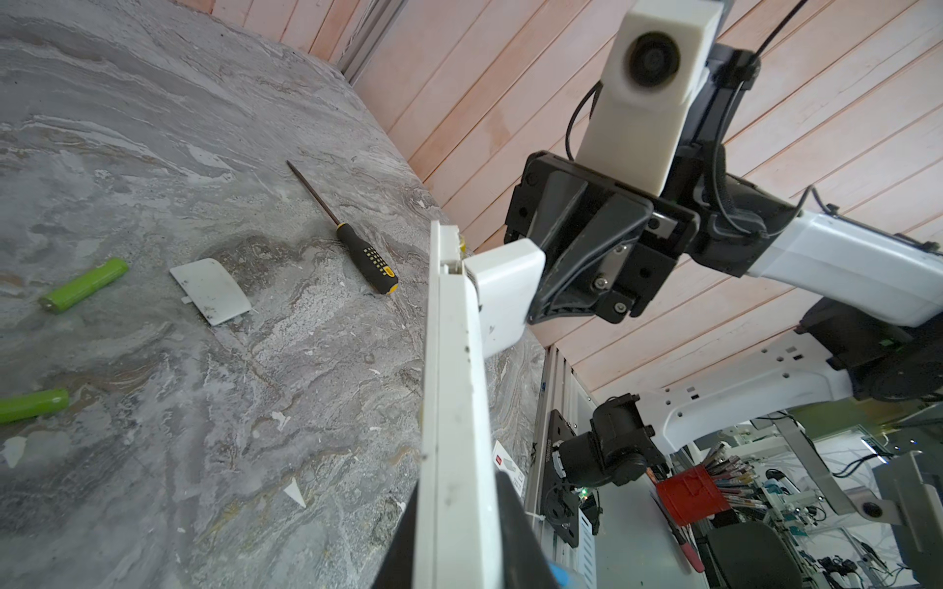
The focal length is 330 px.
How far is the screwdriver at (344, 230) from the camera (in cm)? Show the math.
True span ≈ 19.0 cm
Opposite edges: (292, 164), (392, 291)
Span in pixels = √((392 − 292)² + (291 − 164)²) = 162 px
Depth = focal length × true span ÷ span in pixels = 330 × 19.0 ÷ 162 = 38.7 cm
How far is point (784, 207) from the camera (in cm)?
25.6
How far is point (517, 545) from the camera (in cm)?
6.7
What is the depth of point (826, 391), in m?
0.347
